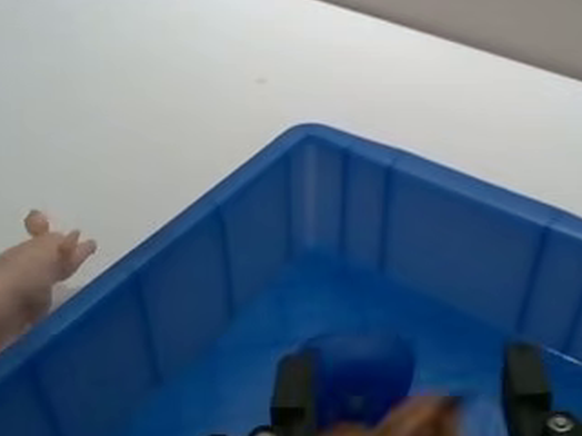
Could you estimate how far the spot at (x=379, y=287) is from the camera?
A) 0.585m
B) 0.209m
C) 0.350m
C
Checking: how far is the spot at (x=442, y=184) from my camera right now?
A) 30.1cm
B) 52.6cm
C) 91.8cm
A
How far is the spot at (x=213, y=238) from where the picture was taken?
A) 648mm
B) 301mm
B
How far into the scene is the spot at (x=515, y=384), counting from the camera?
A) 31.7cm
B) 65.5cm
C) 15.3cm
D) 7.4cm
C
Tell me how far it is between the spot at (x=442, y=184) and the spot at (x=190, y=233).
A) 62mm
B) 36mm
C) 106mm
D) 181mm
C
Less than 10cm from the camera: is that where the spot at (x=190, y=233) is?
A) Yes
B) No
B
